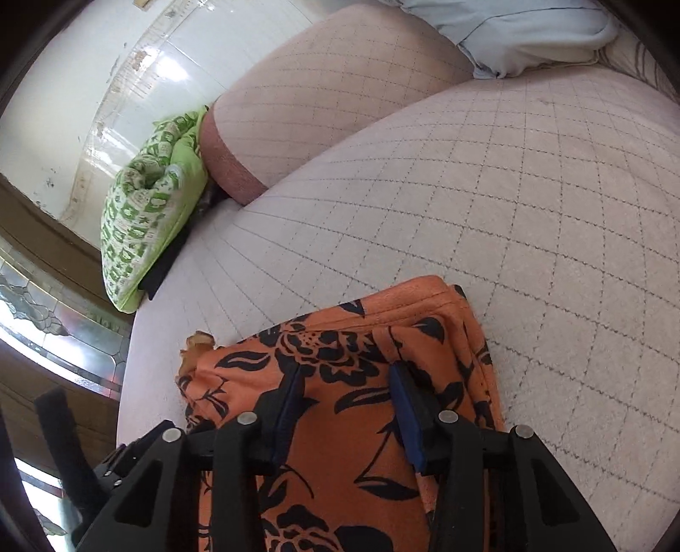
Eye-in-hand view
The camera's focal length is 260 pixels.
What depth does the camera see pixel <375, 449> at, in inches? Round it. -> 4
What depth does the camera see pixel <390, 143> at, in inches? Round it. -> 11
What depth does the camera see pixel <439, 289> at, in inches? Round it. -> 5
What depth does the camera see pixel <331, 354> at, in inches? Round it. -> 5
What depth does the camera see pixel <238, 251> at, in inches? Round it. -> 14
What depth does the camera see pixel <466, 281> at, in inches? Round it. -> 6
